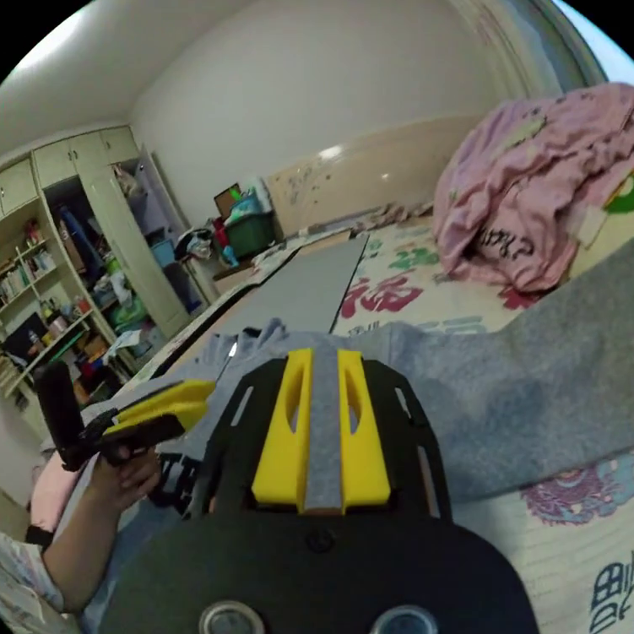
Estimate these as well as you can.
What's the z-distance of the spot at (454, 306) from the camera?
[1] 31.9 centimeters
[2] 18.4 centimeters
[3] 55.1 centimeters
[4] 10.7 centimeters
Answer: [3] 55.1 centimeters
Is it more than 100 centimeters from the camera to the spot at (331, 317)?
[1] No
[2] Yes
Answer: [1] No
When you look at this picture and think about how far things are from the camera, which would you say is nearer, the spot at (170, 279) or the spot at (110, 288)?
[1] the spot at (110, 288)
[2] the spot at (170, 279)
Answer: [1] the spot at (110, 288)
At what distance from the camera does the spot at (513, 224) appear?
[1] 92.4 centimeters
[2] 46.9 centimeters
Answer: [2] 46.9 centimeters
Looking at this photo, what's the depth of the spot at (335, 204)?
[1] 267.0 centimeters
[2] 96.5 centimeters
[3] 160.5 centimeters
[4] 444.1 centimeters
Answer: [1] 267.0 centimeters
Camera-to-spot at (272, 303) range?
[1] 227.4 centimeters
[2] 103.8 centimeters
Answer: [2] 103.8 centimeters
Could you tell me how far apart the spot at (331, 317) and the spot at (513, 224) really are?
[1] 57.3 centimeters
[2] 95.1 centimeters
[3] 157.7 centimeters
[4] 34.6 centimeters
Answer: [1] 57.3 centimeters
